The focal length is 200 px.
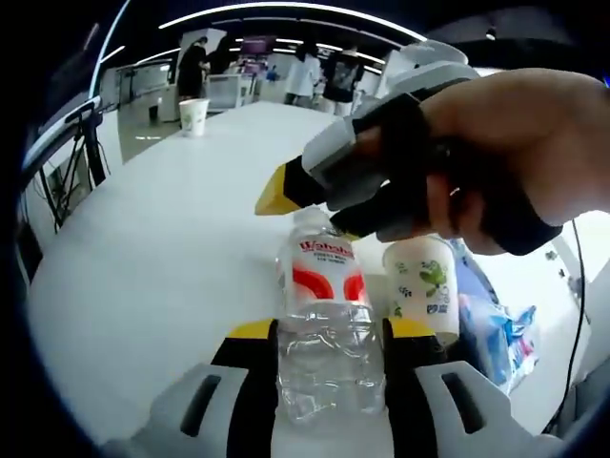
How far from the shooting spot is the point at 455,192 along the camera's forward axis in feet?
0.254

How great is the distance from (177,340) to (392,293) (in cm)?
16.6

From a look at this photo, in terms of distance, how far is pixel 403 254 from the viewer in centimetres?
15.3

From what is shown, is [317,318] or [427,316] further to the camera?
[427,316]

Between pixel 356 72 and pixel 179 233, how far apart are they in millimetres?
2516

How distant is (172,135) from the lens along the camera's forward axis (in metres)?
0.347

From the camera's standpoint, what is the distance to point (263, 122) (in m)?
0.511

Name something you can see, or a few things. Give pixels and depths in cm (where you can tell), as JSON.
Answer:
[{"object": "clear plastic water bottle", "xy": [327, 315]}, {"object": "white paper cup", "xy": [423, 286], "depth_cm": 12.8}, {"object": "crumpled blue-and-white plastic package", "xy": [497, 334]}, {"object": "white table", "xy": [172, 248], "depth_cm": 15.4}]

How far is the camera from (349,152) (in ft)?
0.266

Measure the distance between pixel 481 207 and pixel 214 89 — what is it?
2765 mm

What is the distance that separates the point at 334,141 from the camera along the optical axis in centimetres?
8.2

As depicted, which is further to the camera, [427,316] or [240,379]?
[427,316]

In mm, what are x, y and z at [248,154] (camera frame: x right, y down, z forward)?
(-137, -147, 330)

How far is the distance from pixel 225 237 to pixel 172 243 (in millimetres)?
58

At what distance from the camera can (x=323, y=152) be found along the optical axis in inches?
3.36

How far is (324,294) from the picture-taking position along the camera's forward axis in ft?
0.320

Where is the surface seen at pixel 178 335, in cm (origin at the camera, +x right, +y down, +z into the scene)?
(-10.5, 7.3, 10.5)

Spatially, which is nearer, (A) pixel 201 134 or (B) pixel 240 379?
(B) pixel 240 379
